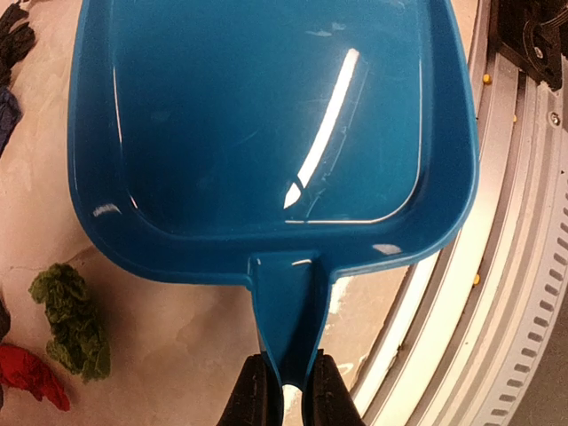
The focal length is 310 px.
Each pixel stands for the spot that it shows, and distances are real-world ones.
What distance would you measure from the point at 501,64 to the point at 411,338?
18.3 cm

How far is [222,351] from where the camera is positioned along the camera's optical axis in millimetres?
137

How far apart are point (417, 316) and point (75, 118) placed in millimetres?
169

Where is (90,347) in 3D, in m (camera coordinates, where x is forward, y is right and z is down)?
(0.116, -0.089, 0.062)

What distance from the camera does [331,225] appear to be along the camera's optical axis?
11.2 centimetres

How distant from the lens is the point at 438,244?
3.25 inches

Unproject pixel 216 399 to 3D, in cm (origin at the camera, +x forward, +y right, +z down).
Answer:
(13.5, -3.4, 9.3)

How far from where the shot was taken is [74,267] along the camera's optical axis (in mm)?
134

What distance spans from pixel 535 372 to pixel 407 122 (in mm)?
189

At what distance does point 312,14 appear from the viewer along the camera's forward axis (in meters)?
0.115

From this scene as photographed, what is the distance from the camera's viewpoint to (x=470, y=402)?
5.54 inches

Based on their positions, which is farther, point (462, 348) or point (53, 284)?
point (462, 348)

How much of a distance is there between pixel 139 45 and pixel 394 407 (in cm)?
21.5

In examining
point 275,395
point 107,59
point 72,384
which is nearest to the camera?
point 275,395

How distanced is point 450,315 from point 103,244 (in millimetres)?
161

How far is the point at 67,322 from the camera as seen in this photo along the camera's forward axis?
0.119 m

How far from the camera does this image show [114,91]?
0.109 m

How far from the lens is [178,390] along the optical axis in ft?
0.440

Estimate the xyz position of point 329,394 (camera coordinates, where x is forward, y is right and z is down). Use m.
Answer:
(0.068, 0.011, 0.044)

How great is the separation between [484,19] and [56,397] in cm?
36.2

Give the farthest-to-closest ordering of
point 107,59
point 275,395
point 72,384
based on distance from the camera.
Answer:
1. point 72,384
2. point 107,59
3. point 275,395

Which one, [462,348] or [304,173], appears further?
[462,348]

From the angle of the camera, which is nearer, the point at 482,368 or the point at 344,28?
the point at 344,28
